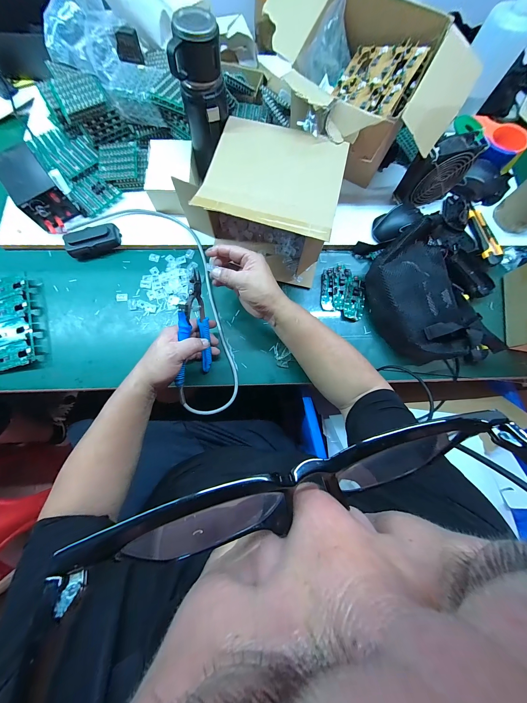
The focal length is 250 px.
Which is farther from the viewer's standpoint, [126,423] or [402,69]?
[402,69]

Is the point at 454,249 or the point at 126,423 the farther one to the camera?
the point at 454,249

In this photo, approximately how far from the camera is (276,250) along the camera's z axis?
20.74 inches

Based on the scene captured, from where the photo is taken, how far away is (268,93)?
0.552m

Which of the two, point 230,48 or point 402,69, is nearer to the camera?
point 402,69

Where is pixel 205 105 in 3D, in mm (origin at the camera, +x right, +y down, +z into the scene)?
(-96, -406, 407)

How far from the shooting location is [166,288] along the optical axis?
1.674 ft

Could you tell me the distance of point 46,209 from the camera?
0.489m

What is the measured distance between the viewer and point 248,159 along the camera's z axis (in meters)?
0.436

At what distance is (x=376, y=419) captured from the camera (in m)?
0.365

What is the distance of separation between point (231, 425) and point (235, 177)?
0.532 metres

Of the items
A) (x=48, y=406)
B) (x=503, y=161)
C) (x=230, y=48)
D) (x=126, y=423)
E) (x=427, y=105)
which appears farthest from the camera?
(x=48, y=406)

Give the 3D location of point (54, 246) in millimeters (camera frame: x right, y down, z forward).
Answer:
(-456, -229, 536)

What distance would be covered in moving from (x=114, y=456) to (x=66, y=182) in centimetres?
60.0

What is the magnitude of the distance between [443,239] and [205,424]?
0.693 m

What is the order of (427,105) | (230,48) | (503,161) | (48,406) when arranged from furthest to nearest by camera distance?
(48,406)
(230,48)
(503,161)
(427,105)

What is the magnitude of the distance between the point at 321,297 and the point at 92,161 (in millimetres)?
584

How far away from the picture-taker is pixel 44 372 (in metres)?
0.486

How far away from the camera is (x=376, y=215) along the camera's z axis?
1.787ft

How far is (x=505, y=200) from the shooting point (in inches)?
21.53

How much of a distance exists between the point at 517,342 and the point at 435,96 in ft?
1.558

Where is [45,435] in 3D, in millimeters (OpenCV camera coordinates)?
(-958, 369, 1082)

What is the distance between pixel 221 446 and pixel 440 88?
0.785 meters
